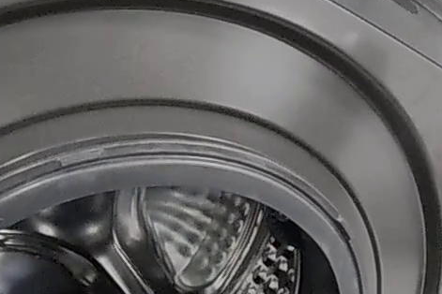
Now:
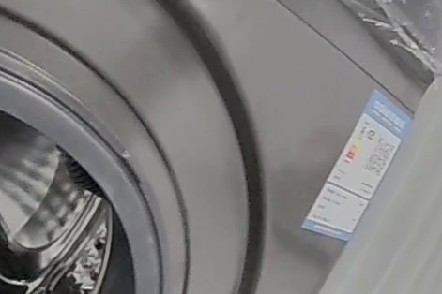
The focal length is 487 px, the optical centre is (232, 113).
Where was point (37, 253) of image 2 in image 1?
[200, 291]
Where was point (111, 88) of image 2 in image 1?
[322, 164]
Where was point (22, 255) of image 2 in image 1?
[186, 293]
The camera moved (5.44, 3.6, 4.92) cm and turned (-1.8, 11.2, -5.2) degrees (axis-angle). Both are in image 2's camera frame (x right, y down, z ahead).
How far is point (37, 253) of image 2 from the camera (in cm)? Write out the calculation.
Same point in image 1: (200, 291)
Lens distortion: too large to triangulate
Estimated depth ≈ 57.0 cm
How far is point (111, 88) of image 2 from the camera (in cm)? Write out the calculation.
Same point in image 1: (322, 164)
Lens distortion: small
Corrected for the turn = (322, 164) rotated by (1.8, -11.2, 5.2) degrees = (222, 151)
Parallax in x = 222 − 111 = 111 px
Pixels from centre = 222 − 232 = -10 px
Depth = (focal length × move right − pixels from centre × move ahead) / parallax = (487 × 5.44 − (-10) × 4.92) / 111 = (2649.28 − (-49.2)) / 111 = 2698.48 / 111 = 24.3 cm
